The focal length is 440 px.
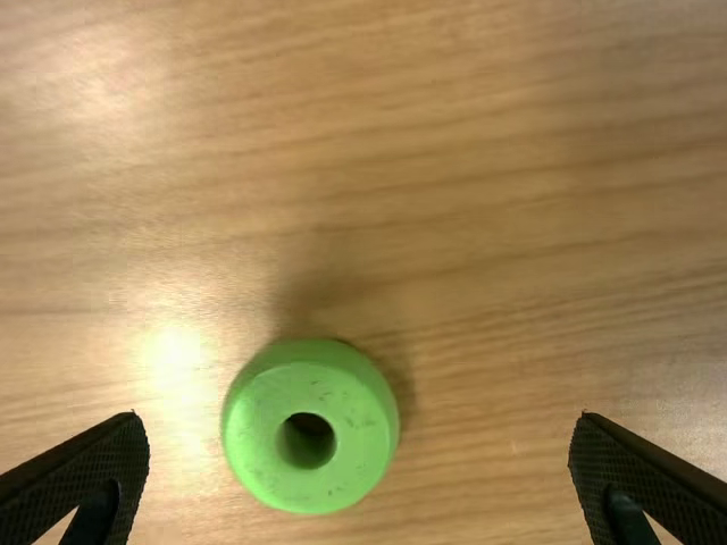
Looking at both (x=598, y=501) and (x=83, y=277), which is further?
(x=83, y=277)

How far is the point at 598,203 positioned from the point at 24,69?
7.11 inches

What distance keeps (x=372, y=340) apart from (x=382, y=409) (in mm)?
25

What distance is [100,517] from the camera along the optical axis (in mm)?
82

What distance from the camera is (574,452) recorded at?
0.304ft

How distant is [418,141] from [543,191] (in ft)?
0.136

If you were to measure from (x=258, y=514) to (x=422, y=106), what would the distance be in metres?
0.147

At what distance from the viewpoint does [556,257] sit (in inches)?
5.44

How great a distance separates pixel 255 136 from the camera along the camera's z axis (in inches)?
5.30

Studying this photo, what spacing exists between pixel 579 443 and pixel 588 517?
0.046 ft

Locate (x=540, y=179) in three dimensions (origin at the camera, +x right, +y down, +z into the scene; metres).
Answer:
(0.056, -0.029, 0.135)

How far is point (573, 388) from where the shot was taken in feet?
0.473

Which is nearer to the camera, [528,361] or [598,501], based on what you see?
[598,501]

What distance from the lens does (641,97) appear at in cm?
13.1

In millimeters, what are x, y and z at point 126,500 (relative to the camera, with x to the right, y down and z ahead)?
(-46, 45, 87)

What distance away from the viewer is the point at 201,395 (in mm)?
147

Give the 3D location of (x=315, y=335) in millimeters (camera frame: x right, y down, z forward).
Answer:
(-13, 20, 143)

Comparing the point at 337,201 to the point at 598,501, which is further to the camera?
the point at 337,201

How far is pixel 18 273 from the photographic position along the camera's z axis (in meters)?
0.142

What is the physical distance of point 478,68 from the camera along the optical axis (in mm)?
131

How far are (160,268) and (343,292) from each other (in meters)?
0.059
